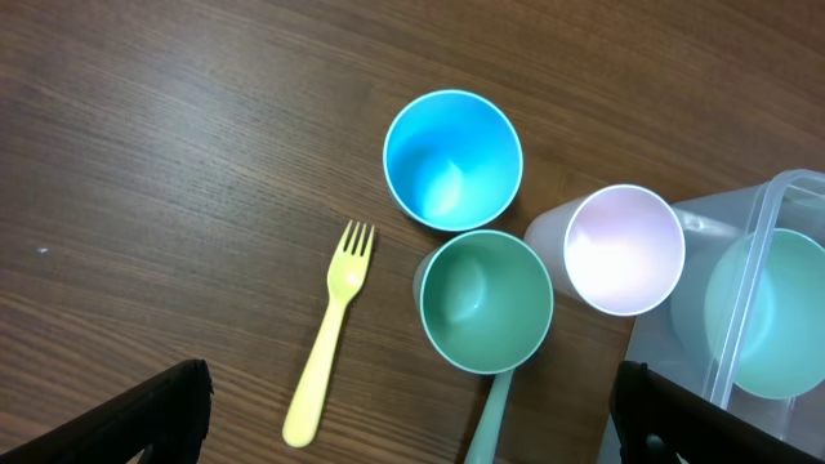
[request] left or right of the gripper, the blue cup @ (x=454, y=161)?
[reply] right
[request] left or right of the gripper, the fork?
[reply] left
[request] left or right of the gripper, the container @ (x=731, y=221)?
[reply] right
[request] Please estimate how far the container lies ahead of the gripper tips along its pointing axis.
[reply] approximately 16.8cm
[request] find the forward offset of the fork from the fingertips along the gripper's axis
[reply] approximately 18.7cm
[request] gripper pushed 10cm where it points... still short of the blue cup @ (x=454, y=161)? (yes/no)
[reply] yes
